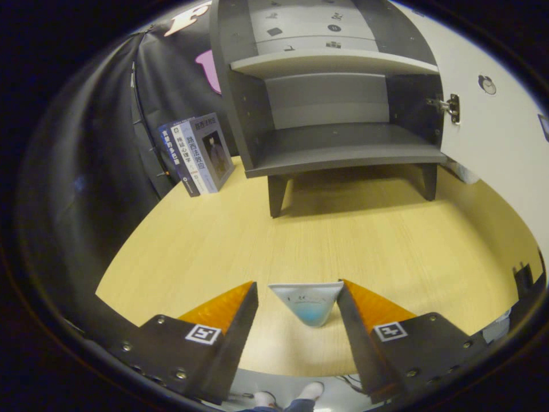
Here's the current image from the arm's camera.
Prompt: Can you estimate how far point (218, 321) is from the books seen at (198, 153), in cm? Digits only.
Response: 44.4

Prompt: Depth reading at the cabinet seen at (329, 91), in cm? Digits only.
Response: 39.4

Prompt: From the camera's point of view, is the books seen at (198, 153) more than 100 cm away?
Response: no

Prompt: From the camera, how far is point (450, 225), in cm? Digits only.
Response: 22.1

